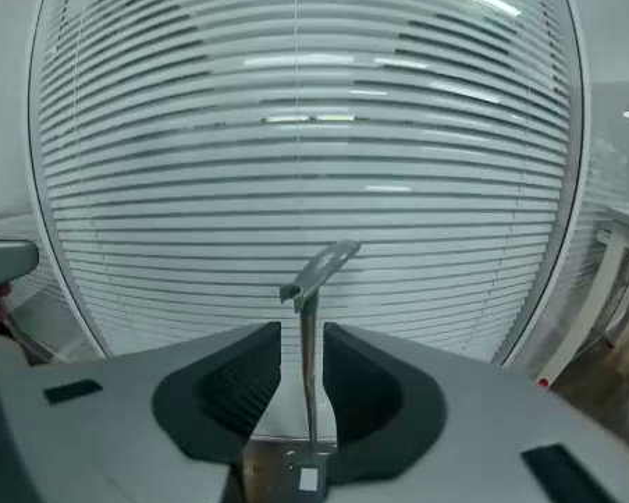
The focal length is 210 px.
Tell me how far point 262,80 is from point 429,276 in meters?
0.35

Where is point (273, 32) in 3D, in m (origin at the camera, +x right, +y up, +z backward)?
(-0.044, 0.240, -0.159)

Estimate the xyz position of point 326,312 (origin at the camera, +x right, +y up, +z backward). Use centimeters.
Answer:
(1.9, -9.7, -33.2)

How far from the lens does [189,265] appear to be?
0.29 metres

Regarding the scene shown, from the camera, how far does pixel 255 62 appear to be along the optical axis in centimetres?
17.4

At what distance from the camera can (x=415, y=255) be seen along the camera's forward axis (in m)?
0.29

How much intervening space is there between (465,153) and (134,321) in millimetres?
633

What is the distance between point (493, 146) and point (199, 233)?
42.6 centimetres

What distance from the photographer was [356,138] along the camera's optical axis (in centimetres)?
21.9

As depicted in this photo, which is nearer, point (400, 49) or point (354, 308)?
point (400, 49)

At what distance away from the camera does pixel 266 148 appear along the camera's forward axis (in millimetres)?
221

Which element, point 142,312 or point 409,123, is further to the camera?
point 142,312

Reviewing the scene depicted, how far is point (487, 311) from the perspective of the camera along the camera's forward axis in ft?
1.20

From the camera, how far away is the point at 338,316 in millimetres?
337

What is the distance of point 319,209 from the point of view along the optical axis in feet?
0.84

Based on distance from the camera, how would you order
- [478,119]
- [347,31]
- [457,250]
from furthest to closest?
[457,250] > [478,119] > [347,31]

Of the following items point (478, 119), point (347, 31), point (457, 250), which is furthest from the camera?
point (457, 250)

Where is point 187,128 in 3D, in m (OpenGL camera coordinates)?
(-0.154, 0.145, -0.203)

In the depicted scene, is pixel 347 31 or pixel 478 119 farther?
pixel 478 119

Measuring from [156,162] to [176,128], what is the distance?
5.3 cm

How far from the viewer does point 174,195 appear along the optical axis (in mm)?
239

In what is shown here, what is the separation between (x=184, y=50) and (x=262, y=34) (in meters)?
0.10

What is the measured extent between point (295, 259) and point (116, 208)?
28.7 cm
